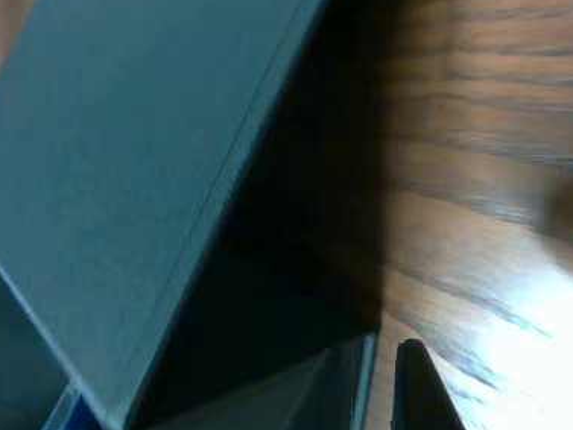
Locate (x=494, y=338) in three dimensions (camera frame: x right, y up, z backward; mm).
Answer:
(54, -32, -123)

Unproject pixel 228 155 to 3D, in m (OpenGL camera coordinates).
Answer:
(-0.012, 0.013, -0.106)

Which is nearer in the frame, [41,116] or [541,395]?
[541,395]

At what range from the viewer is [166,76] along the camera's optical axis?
5.28 inches

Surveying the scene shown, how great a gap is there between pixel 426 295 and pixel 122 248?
8.2 centimetres

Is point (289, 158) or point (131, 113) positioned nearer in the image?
point (131, 113)

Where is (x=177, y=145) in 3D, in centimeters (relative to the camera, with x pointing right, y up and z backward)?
(-2.6, 1.7, -12.1)

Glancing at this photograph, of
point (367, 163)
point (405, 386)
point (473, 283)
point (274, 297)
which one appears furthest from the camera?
point (274, 297)

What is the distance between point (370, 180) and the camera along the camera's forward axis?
148mm

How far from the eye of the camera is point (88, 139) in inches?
6.06

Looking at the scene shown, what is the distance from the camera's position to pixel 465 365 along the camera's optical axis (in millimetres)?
131

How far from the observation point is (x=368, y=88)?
14.4cm

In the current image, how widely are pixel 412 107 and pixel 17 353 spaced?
10.25 inches

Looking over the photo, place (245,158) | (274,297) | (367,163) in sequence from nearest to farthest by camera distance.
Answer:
(245,158)
(367,163)
(274,297)

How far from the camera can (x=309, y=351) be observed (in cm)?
13.8

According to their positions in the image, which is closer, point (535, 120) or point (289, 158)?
point (535, 120)

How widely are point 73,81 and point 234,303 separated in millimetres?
94

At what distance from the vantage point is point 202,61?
0.124 metres

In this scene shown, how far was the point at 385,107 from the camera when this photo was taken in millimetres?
140

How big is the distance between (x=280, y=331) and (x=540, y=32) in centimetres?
10.5

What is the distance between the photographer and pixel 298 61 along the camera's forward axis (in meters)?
0.103

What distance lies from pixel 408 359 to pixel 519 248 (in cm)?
5.0
